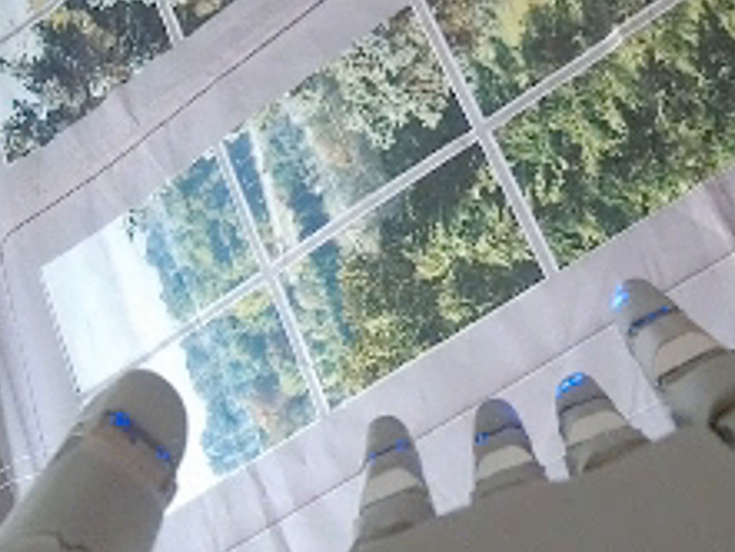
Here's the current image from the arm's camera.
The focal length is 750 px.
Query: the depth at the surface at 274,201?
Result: Estimated at 61.2 centimeters.
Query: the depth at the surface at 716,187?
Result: Estimated at 46.7 centimeters.
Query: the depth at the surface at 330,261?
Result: Estimated at 58.2 centimeters.
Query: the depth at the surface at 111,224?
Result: Estimated at 67.8 centimeters.
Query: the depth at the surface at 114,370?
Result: Estimated at 65.1 centimeters.
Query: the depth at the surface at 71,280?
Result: Estimated at 68.6 centimeters.
